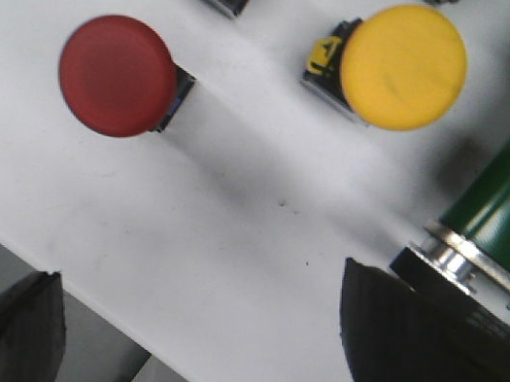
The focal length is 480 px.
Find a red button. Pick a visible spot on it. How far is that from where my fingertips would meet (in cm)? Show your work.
Where the fingertips would meet: at (199, 328), depth ~ 11.6 cm
Red button: at (117, 65), depth ~ 15.5 cm
Forward = object depth - fingertip depth = 15.5 - 11.6 = 3.9 cm
Right of the fingertips ~ -2.7 cm
Down from the fingertips ~ -7.4 cm
Total distance = sqrt(forward**2 + right**2 + down**2) = sqrt(3.9**2 + (-2.7)**2 + (-7.4)**2) = 8.8 cm
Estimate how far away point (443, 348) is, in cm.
7.7
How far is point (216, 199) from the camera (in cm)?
23.9
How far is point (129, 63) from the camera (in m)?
0.15
